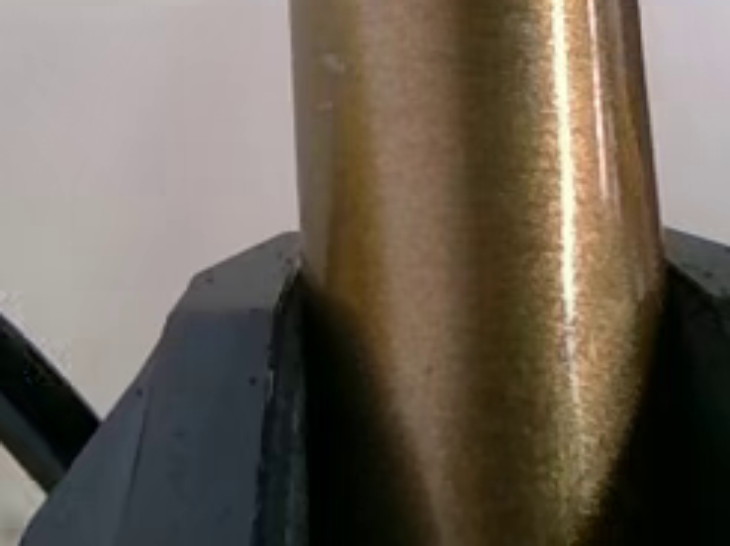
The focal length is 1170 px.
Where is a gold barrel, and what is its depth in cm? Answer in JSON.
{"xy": [485, 259], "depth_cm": 7.4}
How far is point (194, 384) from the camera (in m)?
0.07
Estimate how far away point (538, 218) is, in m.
0.07
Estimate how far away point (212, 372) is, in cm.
7.2
